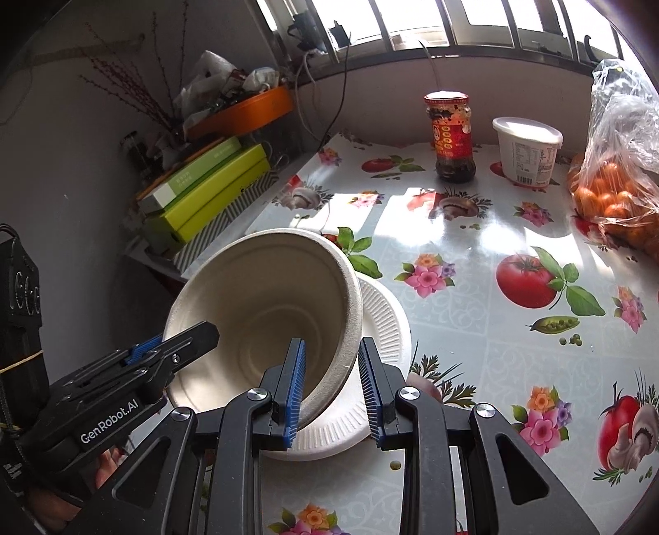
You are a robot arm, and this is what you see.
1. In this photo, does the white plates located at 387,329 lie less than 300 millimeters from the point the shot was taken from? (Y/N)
Y
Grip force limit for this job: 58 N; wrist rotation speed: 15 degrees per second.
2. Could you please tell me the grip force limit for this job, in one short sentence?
The grip force limit is 58 N.
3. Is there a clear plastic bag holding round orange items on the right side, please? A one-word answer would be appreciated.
Yes
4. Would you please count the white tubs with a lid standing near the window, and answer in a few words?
Just one tub.
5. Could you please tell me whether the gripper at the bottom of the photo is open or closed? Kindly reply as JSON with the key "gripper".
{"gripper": "open"}
